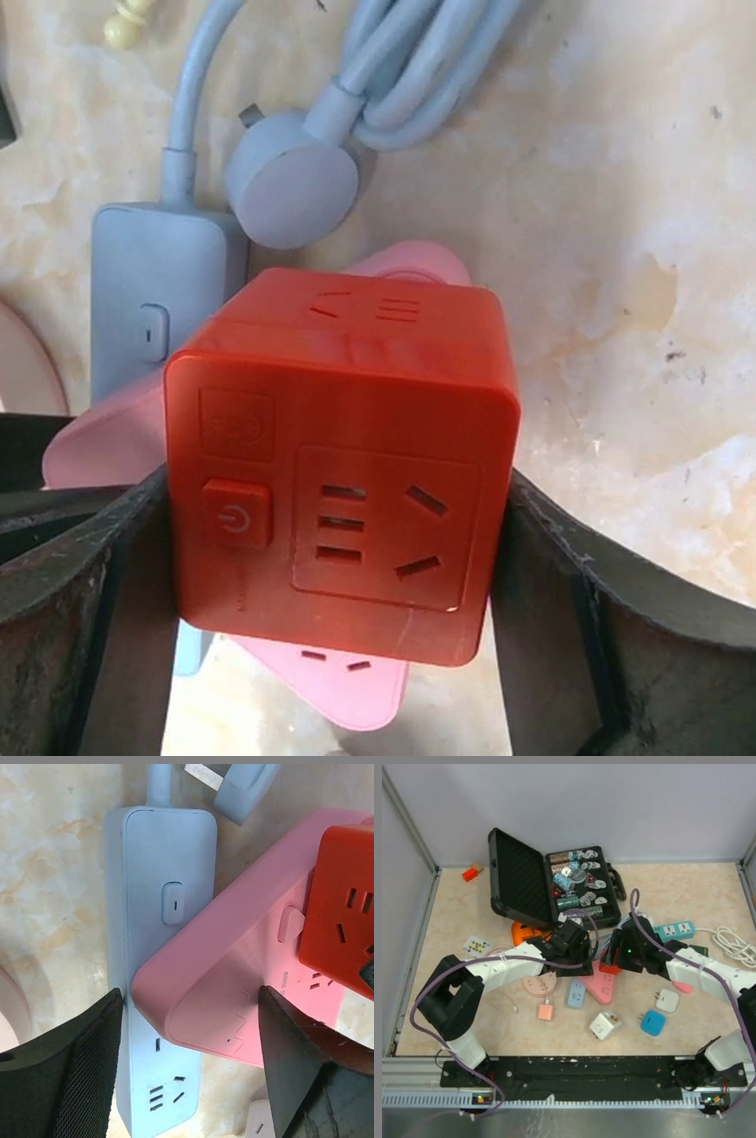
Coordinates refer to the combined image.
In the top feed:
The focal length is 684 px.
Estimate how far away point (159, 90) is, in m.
0.226
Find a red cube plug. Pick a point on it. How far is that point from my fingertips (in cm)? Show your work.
Where the fingertips would meet: pixel (341, 477), depth ≈ 14.9 cm
Red cube plug: pixel (338, 457), depth ≈ 11.2 cm
Forward = object depth − fingertip depth = 11.2 − 14.9 = -3.7 cm
Right of the fingertips ≈ 0.0 cm
Down from the fingertips ≈ -0.8 cm
Straight-line distance = √(forward² + right² + down²) = √((-3.7)² + 0.0² + (-0.8)²) = 3.8 cm
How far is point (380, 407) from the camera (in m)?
0.108
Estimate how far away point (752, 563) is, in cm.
18.7
